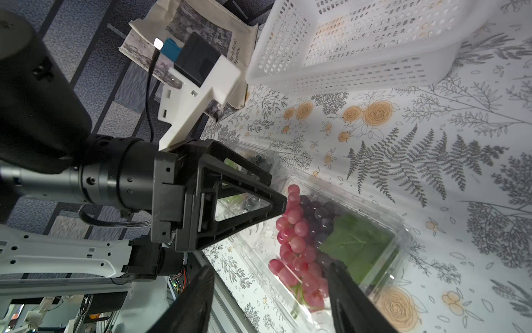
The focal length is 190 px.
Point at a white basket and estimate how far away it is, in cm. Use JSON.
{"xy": [331, 45], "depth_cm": 39.2}
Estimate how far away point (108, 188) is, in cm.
14.7
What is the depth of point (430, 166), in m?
0.221
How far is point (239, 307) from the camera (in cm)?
34.3
